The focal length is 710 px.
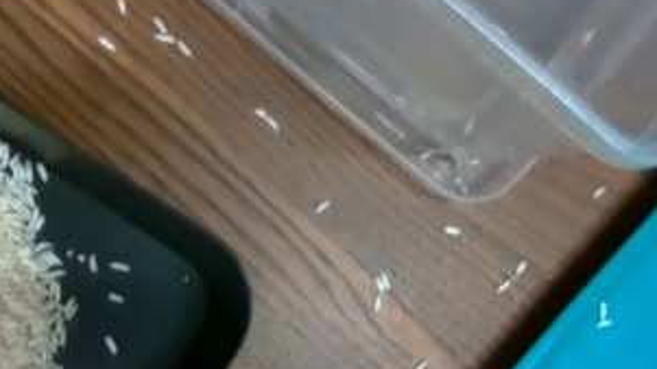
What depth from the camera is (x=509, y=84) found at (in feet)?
0.62

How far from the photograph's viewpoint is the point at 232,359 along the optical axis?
24.7cm

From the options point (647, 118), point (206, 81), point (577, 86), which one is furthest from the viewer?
point (577, 86)

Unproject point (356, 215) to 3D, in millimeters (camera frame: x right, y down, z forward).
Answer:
(10, 12, 266)

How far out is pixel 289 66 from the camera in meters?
0.26

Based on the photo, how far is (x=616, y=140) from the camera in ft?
0.56

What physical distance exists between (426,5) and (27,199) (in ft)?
0.48

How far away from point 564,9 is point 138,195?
6.80 inches

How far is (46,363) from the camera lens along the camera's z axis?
231 mm

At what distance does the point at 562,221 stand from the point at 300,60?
0.390 feet

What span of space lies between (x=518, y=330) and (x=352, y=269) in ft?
0.23

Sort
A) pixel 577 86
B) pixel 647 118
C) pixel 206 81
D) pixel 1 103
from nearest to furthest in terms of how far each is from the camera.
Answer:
1. pixel 647 118
2. pixel 1 103
3. pixel 206 81
4. pixel 577 86

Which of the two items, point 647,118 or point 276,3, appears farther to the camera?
point 276,3

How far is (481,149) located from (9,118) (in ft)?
0.56

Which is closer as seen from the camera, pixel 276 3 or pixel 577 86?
pixel 276 3

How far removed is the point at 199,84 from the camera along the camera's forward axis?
256 millimetres

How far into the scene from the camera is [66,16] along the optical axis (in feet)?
0.81

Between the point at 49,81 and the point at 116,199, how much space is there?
0.05 meters

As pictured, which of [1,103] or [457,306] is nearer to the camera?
[1,103]

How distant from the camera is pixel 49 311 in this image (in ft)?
0.76

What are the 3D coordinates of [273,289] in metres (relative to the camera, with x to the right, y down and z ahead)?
(-0.020, 0.038, 0.256)

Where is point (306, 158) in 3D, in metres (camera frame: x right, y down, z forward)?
(-0.009, -0.009, 0.263)

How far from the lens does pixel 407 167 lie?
0.884 feet
